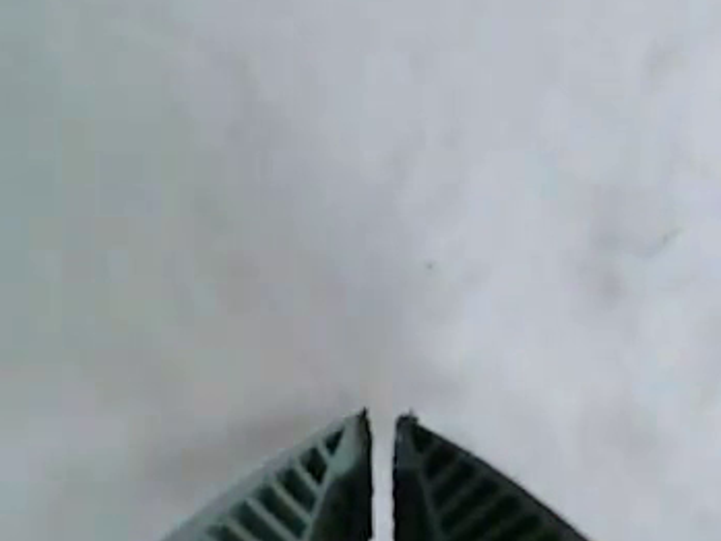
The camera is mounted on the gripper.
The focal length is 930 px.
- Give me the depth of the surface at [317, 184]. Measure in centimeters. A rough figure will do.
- around 13 cm
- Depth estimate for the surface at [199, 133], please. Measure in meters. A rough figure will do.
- around 0.13 m
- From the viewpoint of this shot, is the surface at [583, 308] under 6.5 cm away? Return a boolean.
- false
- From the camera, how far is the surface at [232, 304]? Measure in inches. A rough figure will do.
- around 5 in
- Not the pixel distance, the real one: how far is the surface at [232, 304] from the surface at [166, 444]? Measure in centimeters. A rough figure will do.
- around 2 cm
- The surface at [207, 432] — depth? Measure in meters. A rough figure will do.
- around 0.13 m
